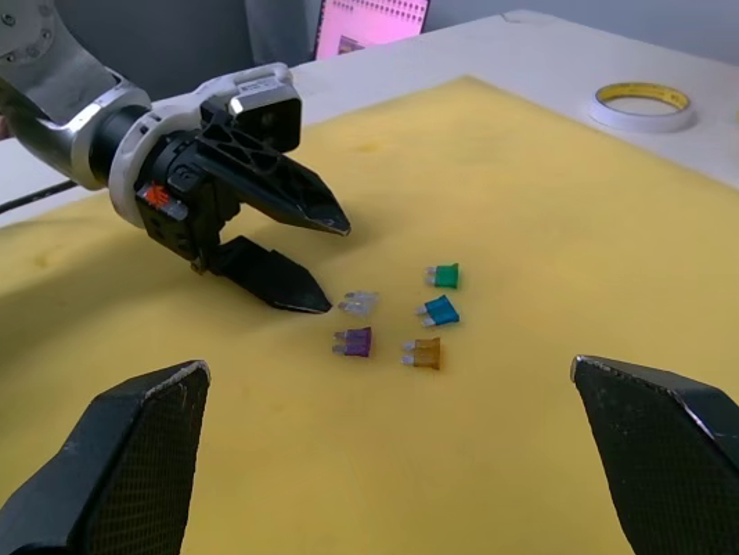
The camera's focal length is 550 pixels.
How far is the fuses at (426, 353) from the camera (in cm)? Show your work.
Physical span: about 1.9 cm
Opposite edges: (403, 353), (440, 353)
Apparent span = 440 - 403 = 37 px
Distance = focal length * physical span / apparent span = 550 * 1.9 / 37 = 28.2 cm
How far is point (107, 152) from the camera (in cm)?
28.0
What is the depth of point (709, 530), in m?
0.066
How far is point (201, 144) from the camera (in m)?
0.260
